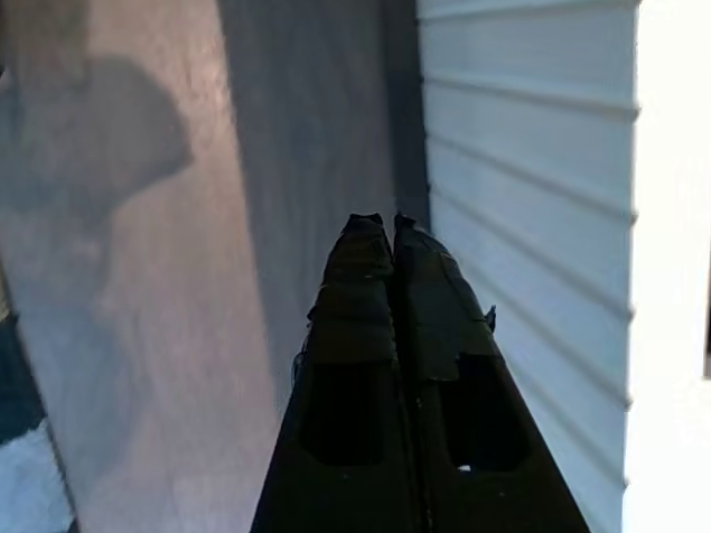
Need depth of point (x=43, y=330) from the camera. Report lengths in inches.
Roughly 21.4 in.

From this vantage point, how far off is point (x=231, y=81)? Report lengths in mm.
Roughly 520 mm.

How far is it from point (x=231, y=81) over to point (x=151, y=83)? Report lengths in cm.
Roughly 5.7 cm.

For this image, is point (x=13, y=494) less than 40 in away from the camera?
Yes.

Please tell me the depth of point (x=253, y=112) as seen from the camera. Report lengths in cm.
Roughly 53.0 cm.

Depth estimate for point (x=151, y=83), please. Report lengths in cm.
Roughly 51.0 cm.

